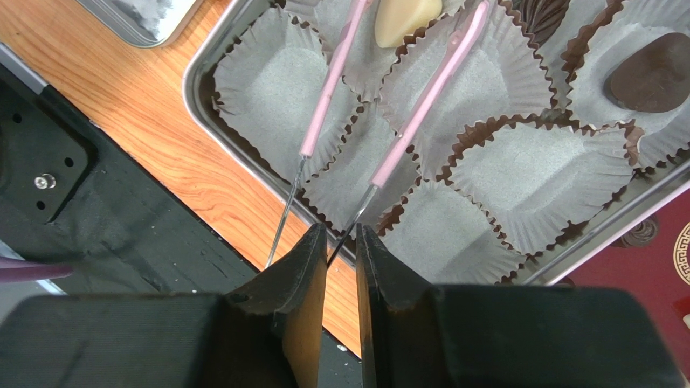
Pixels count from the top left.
Question: Suppose the cream chocolate at pixel (402, 18) gets towed away from the paper cups at pixel (526, 169). Which side of the cream chocolate at pixel (402, 18) is at the back, right or left?
Answer: right

Question: If the arm picks up objects in order from the left of the image to the right, which does it grab first, the cream chocolate at pixel (402, 18) or the paper cups at pixel (526, 169)?
Answer: the cream chocolate

Question: Sweeping a ruler's edge top-to-bottom across the picture, which object does it meet first, the cream chocolate at pixel (402, 18) or the paper cups at pixel (526, 169)?
Answer: the cream chocolate

Question: Viewed upside down, would the paper cups at pixel (526, 169) look higher in the photo than the cream chocolate at pixel (402, 18)?
Answer: yes

